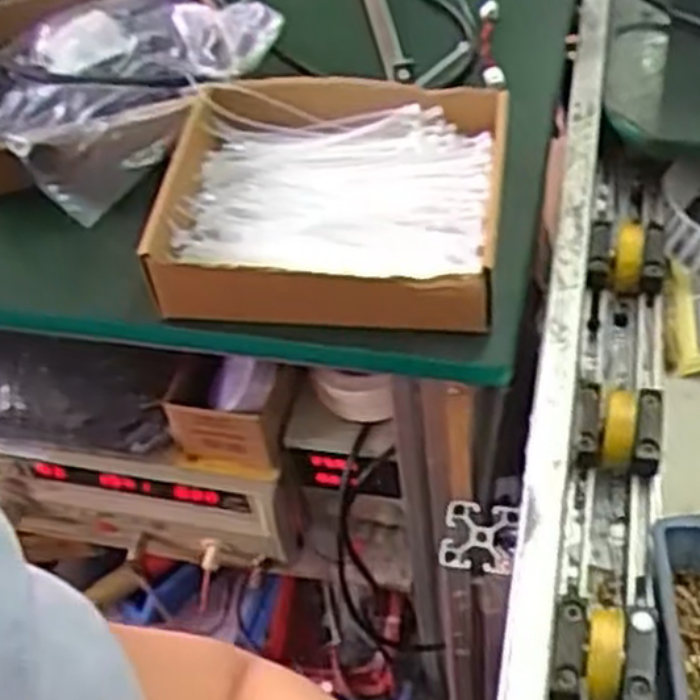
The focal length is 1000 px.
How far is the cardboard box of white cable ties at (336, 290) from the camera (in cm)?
64.6
